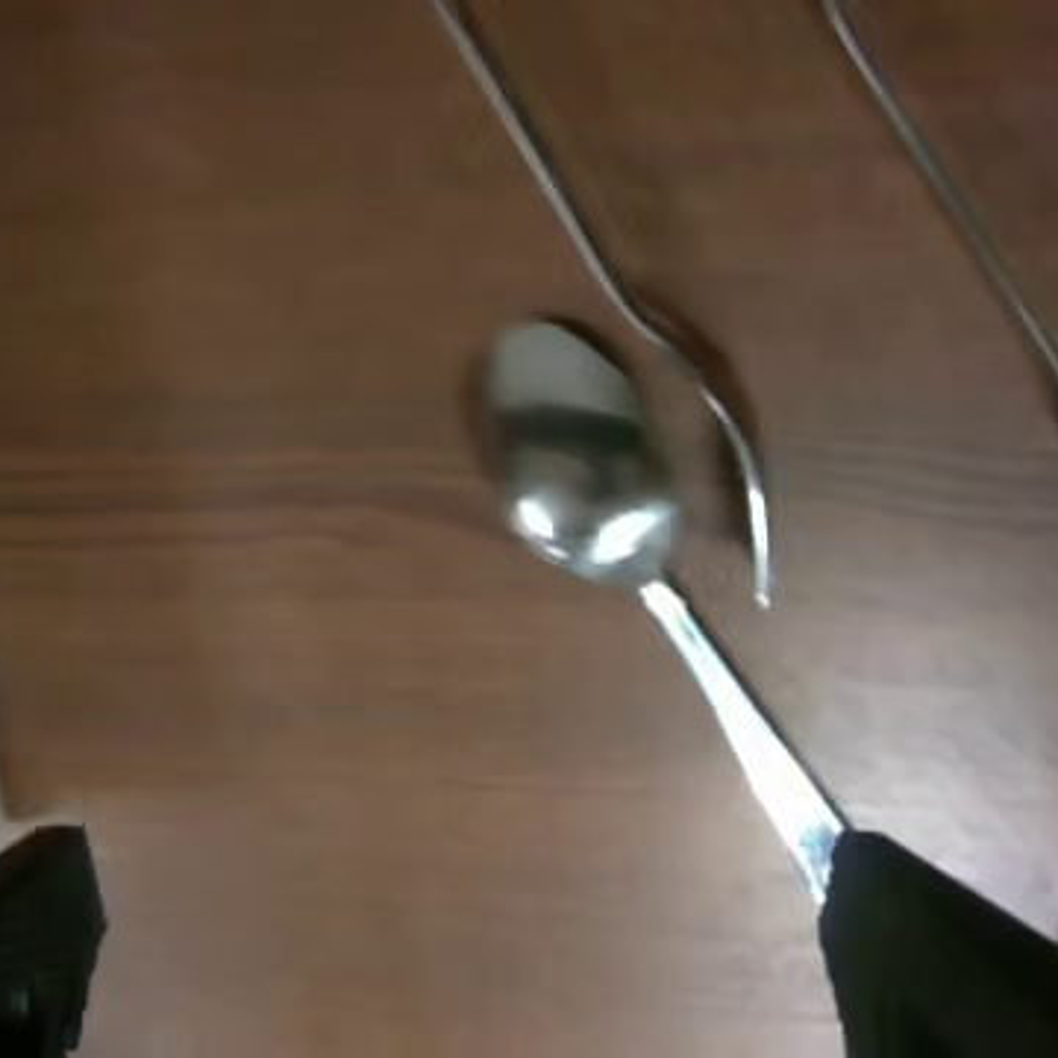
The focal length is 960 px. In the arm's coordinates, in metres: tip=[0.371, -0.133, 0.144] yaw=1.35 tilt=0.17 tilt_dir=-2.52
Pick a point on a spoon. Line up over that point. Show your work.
Spoon: at (571, 454)
Going straight down, the gripper lands at: (532, 474)
Gap right in the image: about 0.010 m
Gap up in the image: about 0.006 m
Image right, in the arm's axes = (cos(yaw), sin(yaw)) = (cos(1.35), sin(1.35)) = (0.219, 0.976)
Image up, in the arm's axes = (-sin(yaw), cos(yaw)) = (-0.976, 0.219)
Move = gap right * image right + gap up * image up = 0.010 * (0.219, 0.976) + 0.006 * (-0.976, 0.219) = (-0.004, 0.011) m
Target = tip + move = (0.371, -0.133) + (-0.004, 0.011) = (0.367, -0.122) m
Distance to move = sqrt((-0.004)^2 + 0.011^2) = 0.012 m
Already lined up (within 0.02 m)? 0.012 < 0.02, so yes
